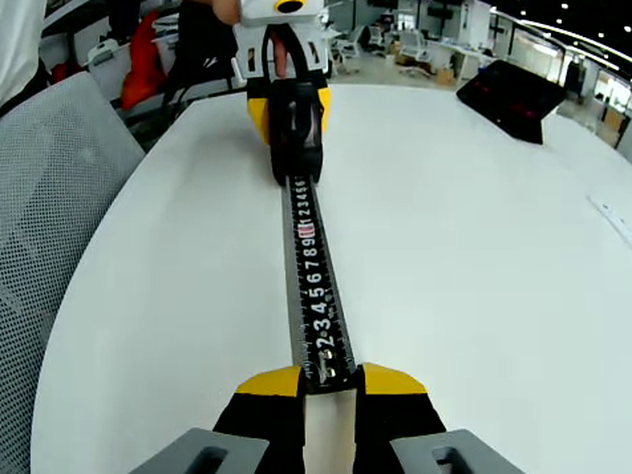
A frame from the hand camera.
**How far does the spot at 468,348 lie from the point of view of this shot, in cm? No need to be exact. Number only.**
13

**Between the spot at 498,271 and the spot at 444,57, what's closest to the camera?**
spot at 498,271

**Give me the depth of the spot at 426,343. Report lengths in cm. No need to be exact. Number only.**
14

**Could you work out the distance between the spot at 509,32 and the spot at 498,271, in cm? No need to be exact. Number only.**
620

**From this vantage point, how far off is the spot at 409,256, in cm? No need to be exact. Number only.**
18

